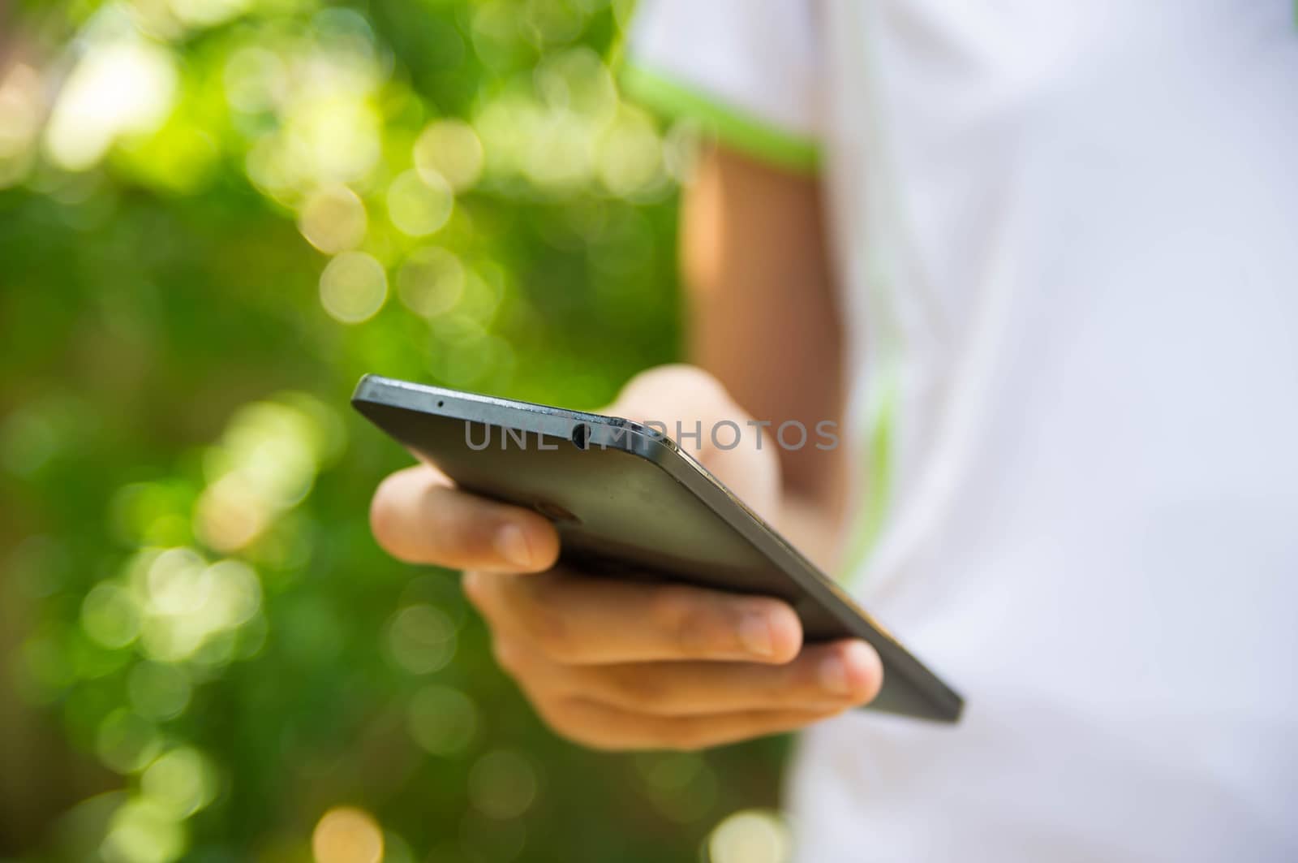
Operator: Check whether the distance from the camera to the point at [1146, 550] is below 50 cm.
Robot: yes
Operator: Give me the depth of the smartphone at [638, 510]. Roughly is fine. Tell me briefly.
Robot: Looking through the camera, the smartphone at [638, 510] is about 22 cm away.
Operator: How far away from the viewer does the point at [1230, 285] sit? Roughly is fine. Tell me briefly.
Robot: From the viewpoint of this photo, the point at [1230, 285] is 28 cm away.
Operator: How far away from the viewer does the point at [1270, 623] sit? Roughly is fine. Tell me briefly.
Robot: The point at [1270, 623] appears at a camera distance of 27 cm.
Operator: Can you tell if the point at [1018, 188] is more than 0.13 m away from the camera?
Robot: yes
